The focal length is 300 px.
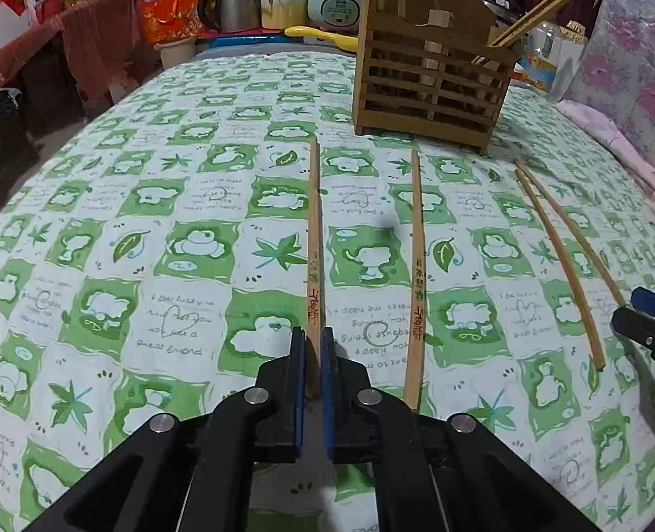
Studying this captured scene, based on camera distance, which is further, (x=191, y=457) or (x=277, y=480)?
(x=277, y=480)

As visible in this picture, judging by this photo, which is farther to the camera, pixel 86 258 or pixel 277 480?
pixel 86 258

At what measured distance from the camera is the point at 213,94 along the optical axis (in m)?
0.32

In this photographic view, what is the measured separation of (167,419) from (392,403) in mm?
62

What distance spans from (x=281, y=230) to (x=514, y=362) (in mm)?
147

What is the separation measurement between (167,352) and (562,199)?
0.36 meters

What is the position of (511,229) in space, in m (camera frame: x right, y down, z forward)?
(0.138, -0.027, 0.197)

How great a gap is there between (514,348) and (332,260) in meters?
0.11

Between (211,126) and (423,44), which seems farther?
(211,126)

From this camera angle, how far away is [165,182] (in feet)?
0.63

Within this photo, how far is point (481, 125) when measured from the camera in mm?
259

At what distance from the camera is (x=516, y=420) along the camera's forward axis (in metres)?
0.11

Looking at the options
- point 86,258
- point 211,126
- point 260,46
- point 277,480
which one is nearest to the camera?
point 277,480

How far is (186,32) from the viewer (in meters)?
1.32

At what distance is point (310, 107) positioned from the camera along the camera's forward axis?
0.967ft

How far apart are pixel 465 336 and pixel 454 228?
81 millimetres

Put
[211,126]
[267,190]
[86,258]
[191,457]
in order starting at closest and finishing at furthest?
[191,457] < [86,258] < [267,190] < [211,126]

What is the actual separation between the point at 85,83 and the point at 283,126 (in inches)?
63.26

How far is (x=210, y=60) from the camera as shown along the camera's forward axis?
48.3 centimetres

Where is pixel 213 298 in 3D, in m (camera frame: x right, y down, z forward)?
(-0.054, 0.016, 0.137)

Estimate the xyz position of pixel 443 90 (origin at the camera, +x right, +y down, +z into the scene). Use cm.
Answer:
(10.7, -15.9, 22.9)

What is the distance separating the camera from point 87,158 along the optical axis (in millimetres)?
217

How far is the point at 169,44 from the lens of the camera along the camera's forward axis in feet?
4.29
